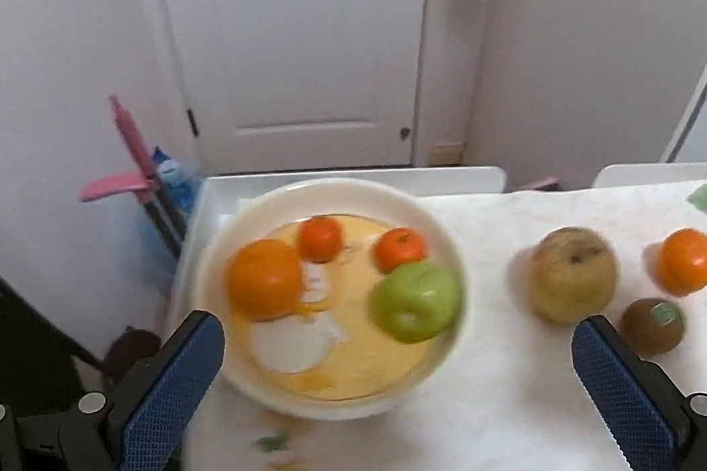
Is the gripper opening of 3.7 cm wide enough to fit around the green apple? (Y/N) N
In comparison with the brownish pear, is the cream bowl at [437, 224] positioned left or right in the photo? left
Using the green apple as the anchor, say whether the brownish pear is right or left of it in the image. right
right or left: where does the cream bowl at [437, 224] have to go to get to the kiwi? right
For reaching the kiwi, does the cream bowl at [437, 224] go up or down in the picture? down
